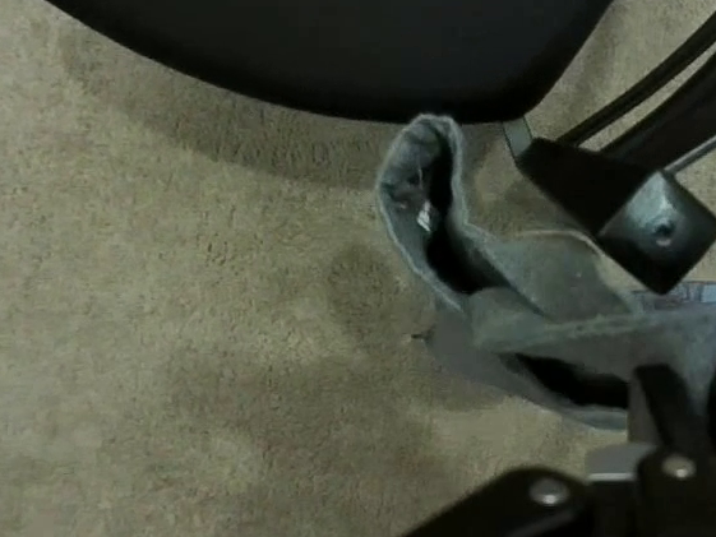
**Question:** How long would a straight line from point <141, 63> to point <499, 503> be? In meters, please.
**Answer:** 1.178 meters

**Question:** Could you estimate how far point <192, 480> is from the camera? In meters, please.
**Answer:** 1.235 meters

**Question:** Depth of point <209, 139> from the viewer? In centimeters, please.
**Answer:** 120.9 centimeters

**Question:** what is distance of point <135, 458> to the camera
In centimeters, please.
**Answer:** 125.2 centimeters

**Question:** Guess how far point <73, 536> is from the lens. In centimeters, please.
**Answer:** 128.0 centimeters

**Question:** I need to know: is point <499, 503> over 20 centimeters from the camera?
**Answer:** No

